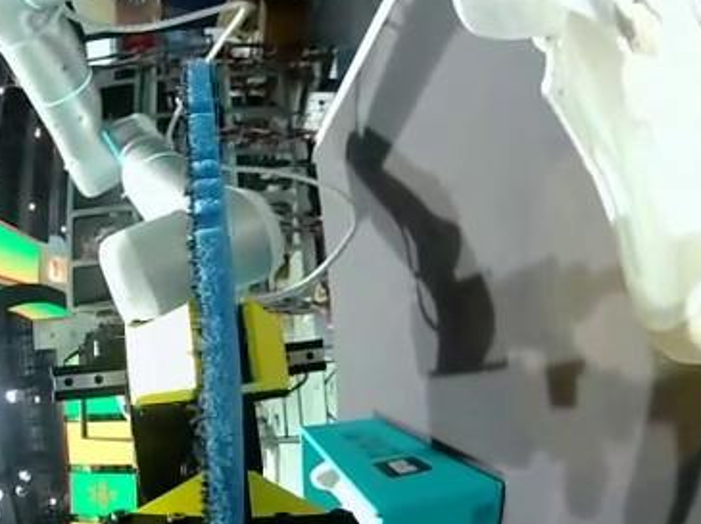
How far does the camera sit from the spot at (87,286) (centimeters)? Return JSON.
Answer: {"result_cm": 197.6}
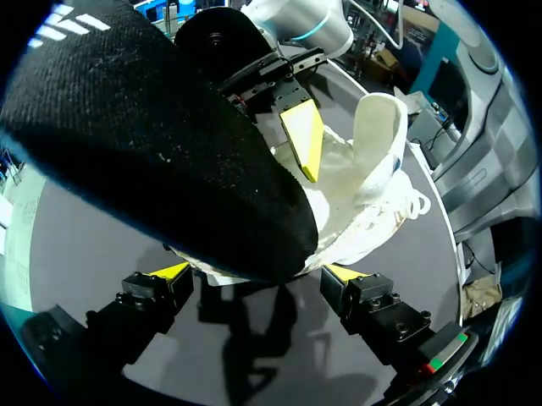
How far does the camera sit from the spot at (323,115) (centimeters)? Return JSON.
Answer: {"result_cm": 31.9}
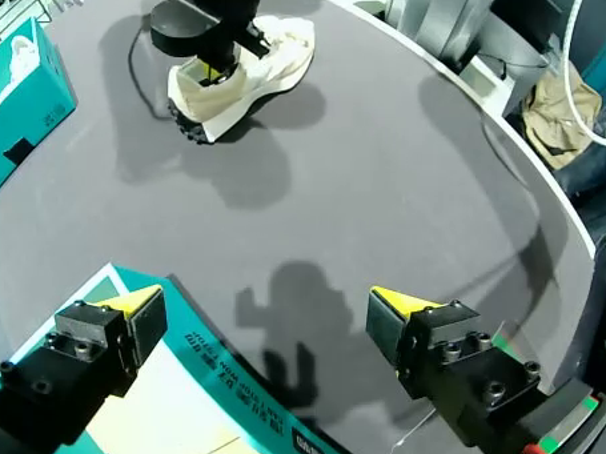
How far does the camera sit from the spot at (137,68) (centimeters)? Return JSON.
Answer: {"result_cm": 41.4}
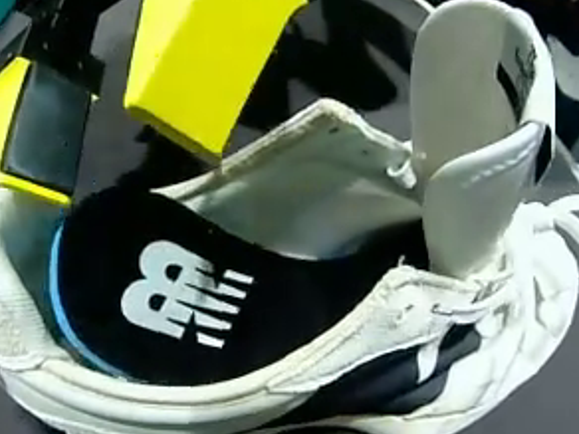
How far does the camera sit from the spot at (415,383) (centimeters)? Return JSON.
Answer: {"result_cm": 13.7}
